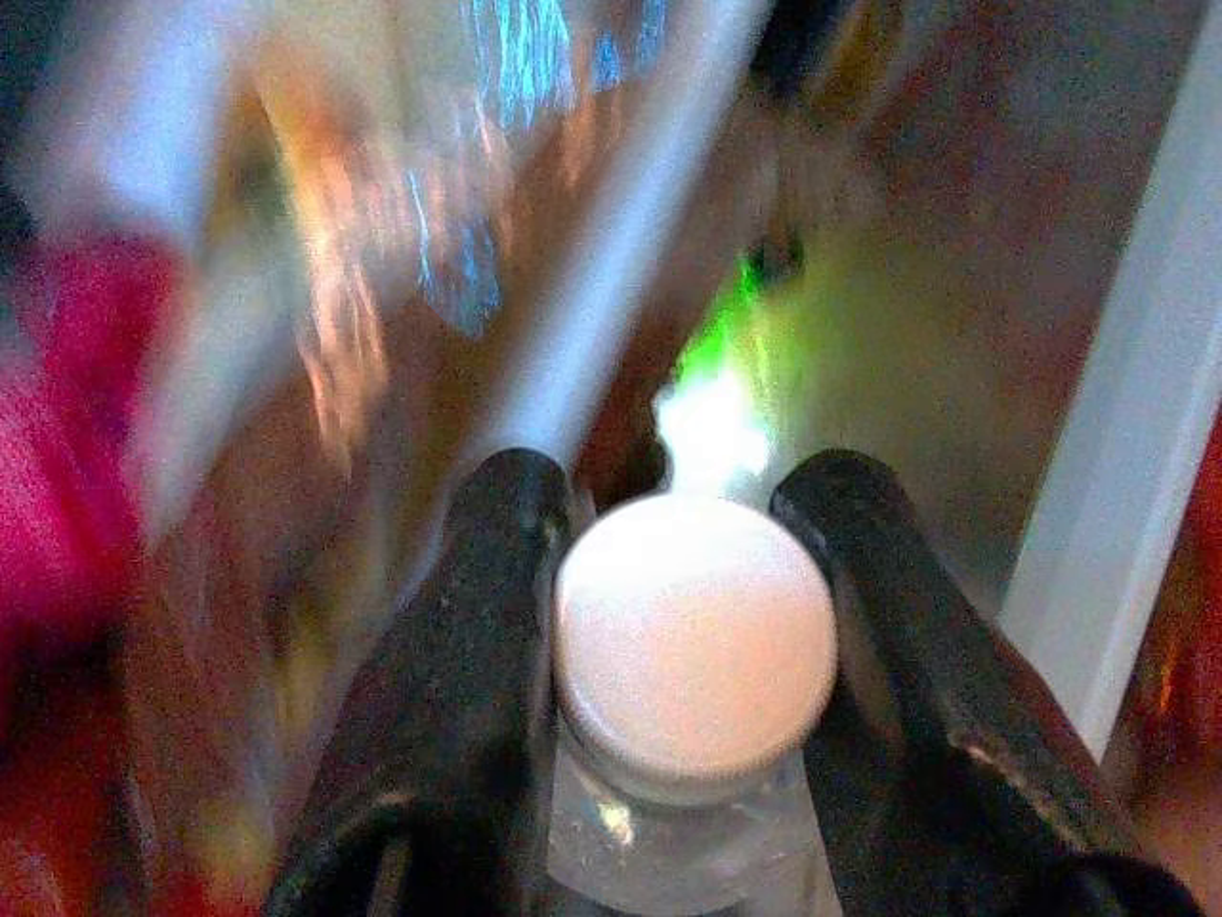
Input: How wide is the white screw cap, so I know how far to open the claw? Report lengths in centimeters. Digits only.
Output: 2.6
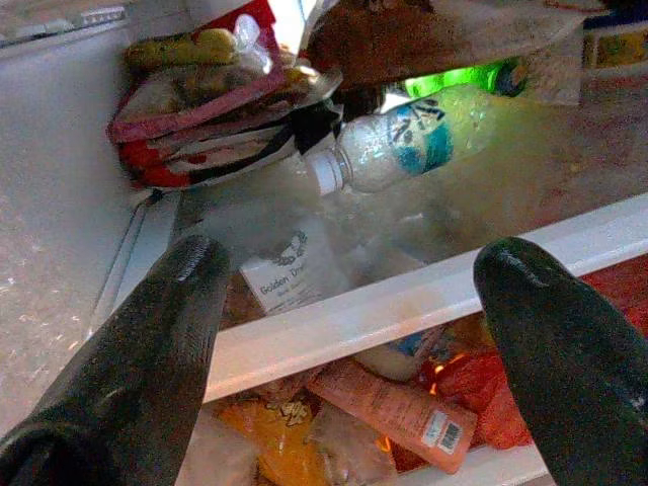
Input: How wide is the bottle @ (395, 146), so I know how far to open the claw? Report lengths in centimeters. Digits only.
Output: 4.6
